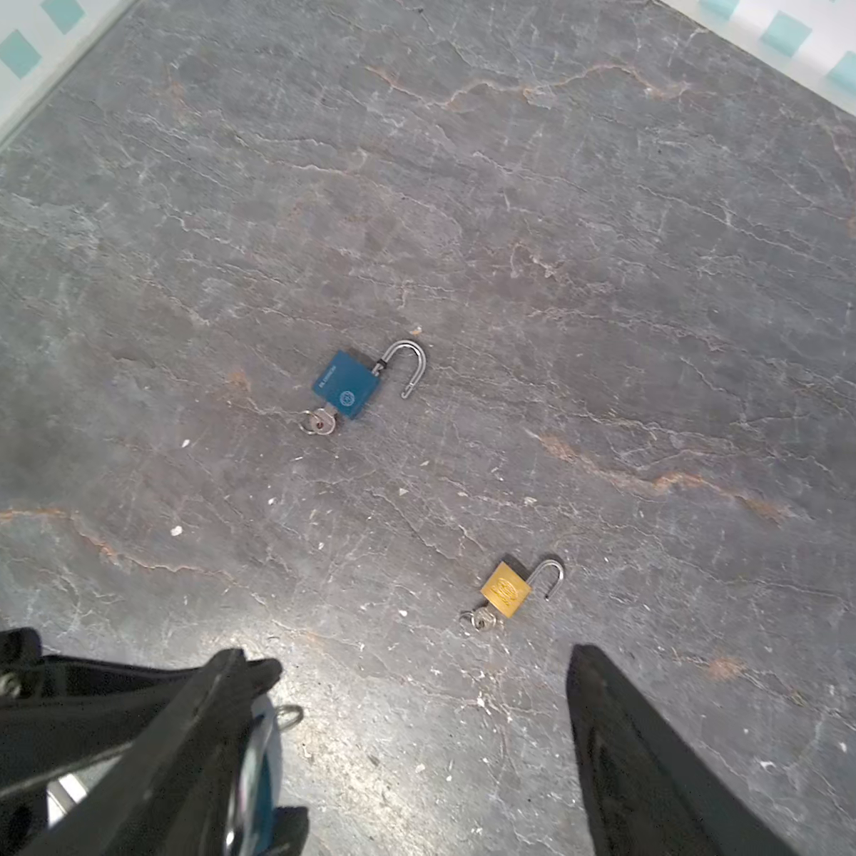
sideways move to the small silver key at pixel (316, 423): 6.4 centimeters to the left
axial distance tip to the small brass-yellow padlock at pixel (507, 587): 17.0 centimeters
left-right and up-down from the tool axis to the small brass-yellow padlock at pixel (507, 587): 6.7 centimeters to the right; 15.2 centimeters down
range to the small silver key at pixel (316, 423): 34.9 centimeters
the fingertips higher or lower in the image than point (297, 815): higher
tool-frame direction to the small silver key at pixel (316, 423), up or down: down
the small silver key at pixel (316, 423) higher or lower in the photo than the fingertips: higher
